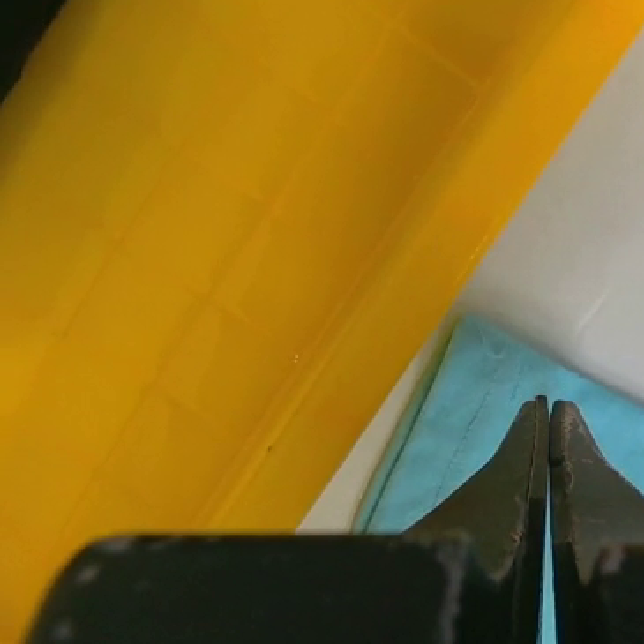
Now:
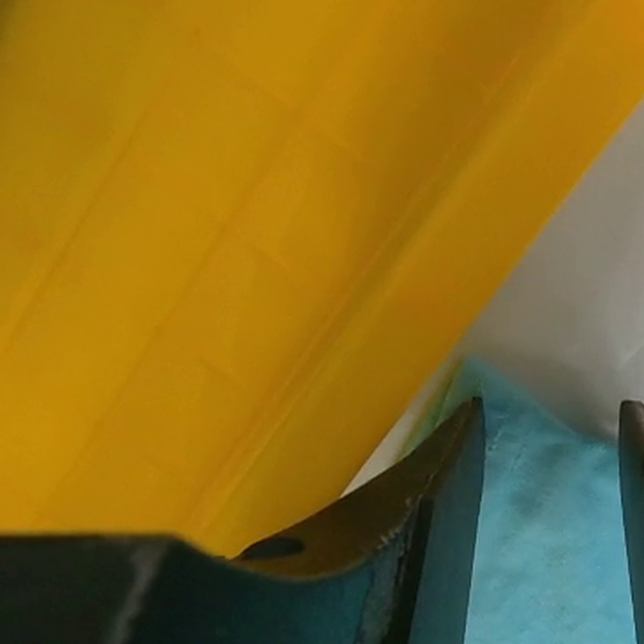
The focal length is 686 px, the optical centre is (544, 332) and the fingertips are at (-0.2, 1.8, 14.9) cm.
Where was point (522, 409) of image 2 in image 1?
[515, 351]
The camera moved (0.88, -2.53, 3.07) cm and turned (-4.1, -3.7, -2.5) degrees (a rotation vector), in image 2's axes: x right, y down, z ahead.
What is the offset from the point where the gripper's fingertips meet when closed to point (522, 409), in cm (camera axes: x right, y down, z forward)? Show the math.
Match in image 1: (515, 351)
Lens distortion: small
With the camera's turn undone = (515, 351) rotated by (4.1, 3.7, 2.5) degrees = (560, 302)
Parallax in y = 302 - 409 = -107 px
Pixels from centre = 302 - 332 = -30 px
Depth = (focal length * move down - pixels from centre * move ahead) / parallax = (686 * (-2.53) - (-30) * 3.07) / (-107) = (-1735.58 - (-92.1)) / (-107) = -1643.48 / (-107) = 15.4 cm
Right of the camera = (x - centre x) * depth / focal length = (522 - 544) * 15.4 / 686 = -0.5 cm
Down from the camera = (y - centre y) * depth / focal length = (409 - 332) * 15.4 / 686 = 1.7 cm
Offset = (right, down, depth) - fingertips = (-0.5, 1.7, 15.4) - (-0.2, 1.8, 14.9) = (-0.3, -0.1, 0.5) cm
Is that point where the fingertips would close? yes
